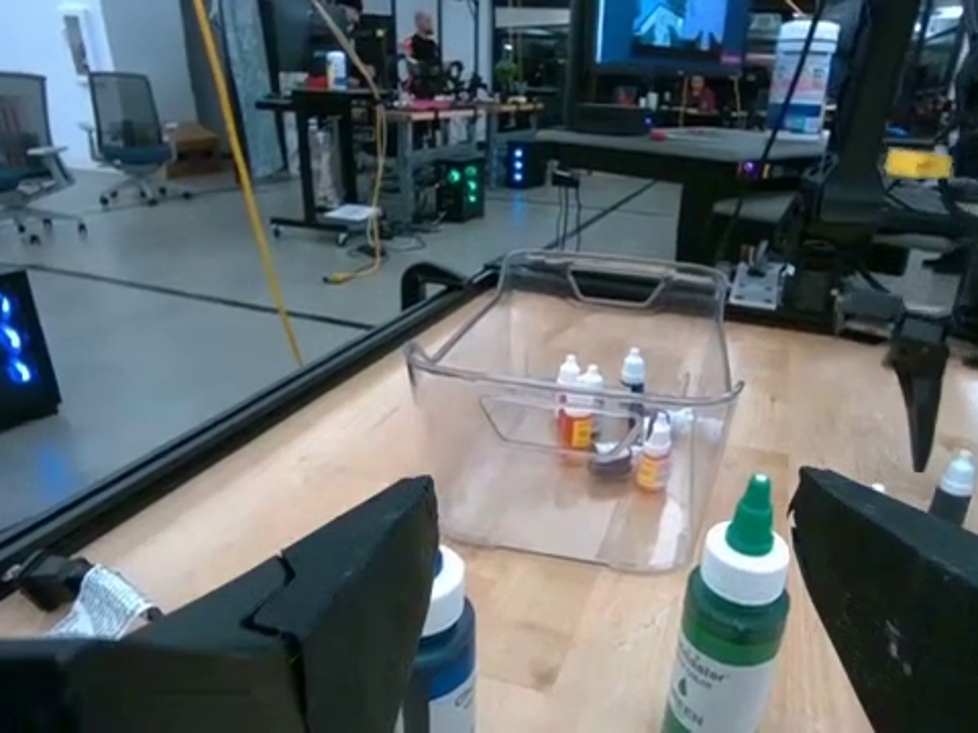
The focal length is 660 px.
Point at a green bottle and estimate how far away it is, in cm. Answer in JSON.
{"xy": [736, 597], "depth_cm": 21.0}
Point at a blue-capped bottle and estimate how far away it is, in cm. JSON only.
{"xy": [447, 668], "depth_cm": 20.7}
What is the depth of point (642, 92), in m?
1.316
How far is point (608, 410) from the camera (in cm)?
31.8
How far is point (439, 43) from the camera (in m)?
3.862
